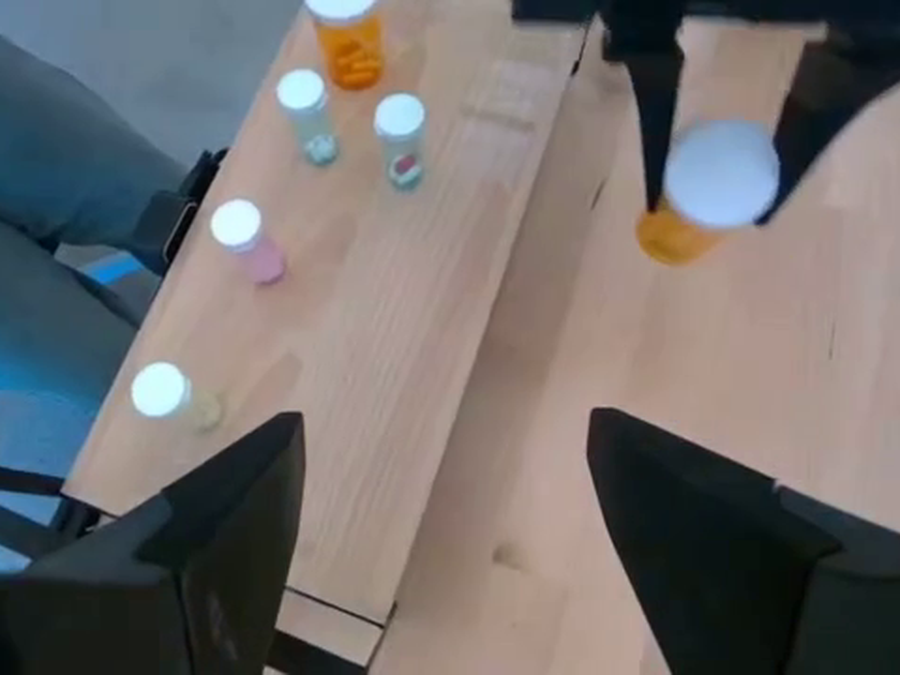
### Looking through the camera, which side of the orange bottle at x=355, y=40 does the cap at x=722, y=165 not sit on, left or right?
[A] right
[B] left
B

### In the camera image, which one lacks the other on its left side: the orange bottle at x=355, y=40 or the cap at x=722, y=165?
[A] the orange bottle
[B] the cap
A

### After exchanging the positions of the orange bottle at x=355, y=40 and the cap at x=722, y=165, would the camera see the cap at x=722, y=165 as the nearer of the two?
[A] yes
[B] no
B

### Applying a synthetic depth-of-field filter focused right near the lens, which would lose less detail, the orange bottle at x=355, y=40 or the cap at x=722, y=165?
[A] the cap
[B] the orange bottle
A

